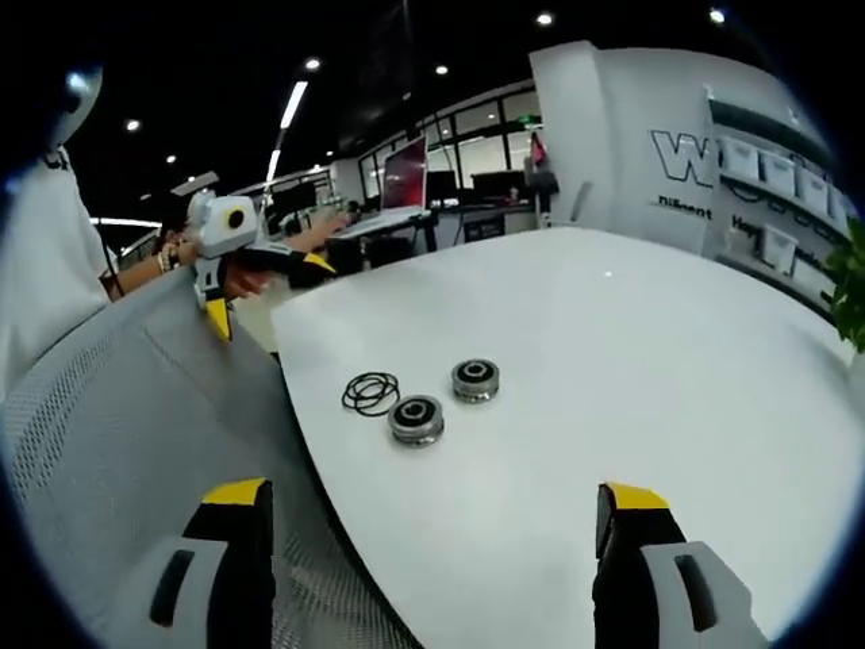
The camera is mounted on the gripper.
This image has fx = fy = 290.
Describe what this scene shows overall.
A wrist or gripper camera looks over a white table that holds a few small items, with two yellow-tipped jaws at the bottom of the view. On the left, someone in a white top is near a second yellow-tipped gripper. Behind the table is an office-like room with desks, screens, ceiling lights and a wall with shelves of white bins.
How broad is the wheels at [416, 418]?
3.9 cm
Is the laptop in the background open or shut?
Open
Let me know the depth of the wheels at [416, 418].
20.1 cm
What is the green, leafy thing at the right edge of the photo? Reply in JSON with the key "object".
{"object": "plant"}
